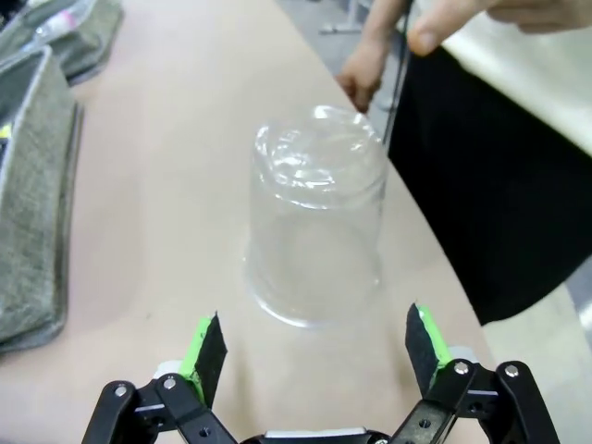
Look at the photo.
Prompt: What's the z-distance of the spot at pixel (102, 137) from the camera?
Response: Approximately 0.294 m

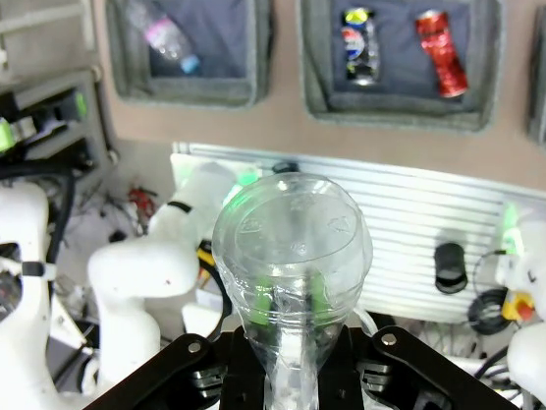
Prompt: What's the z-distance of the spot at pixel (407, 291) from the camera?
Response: Approximately 0.916 m

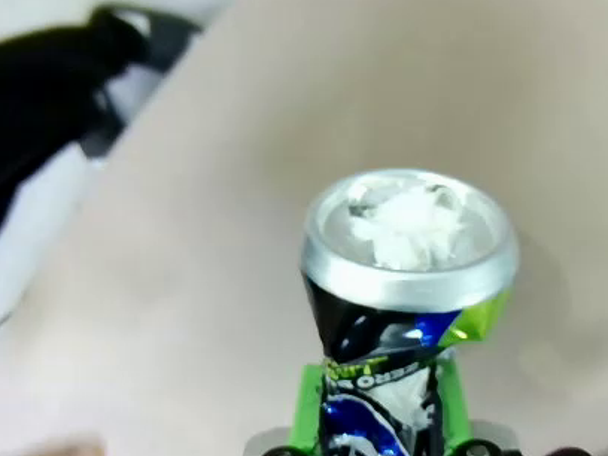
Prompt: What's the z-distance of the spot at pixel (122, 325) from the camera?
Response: Approximately 0.229 m

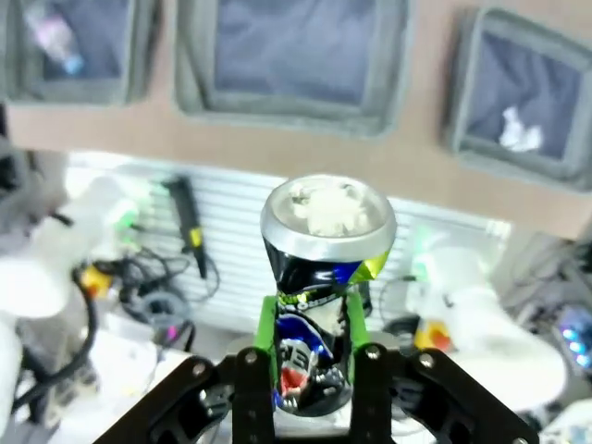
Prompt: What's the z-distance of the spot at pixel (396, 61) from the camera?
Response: Approximately 0.377 m

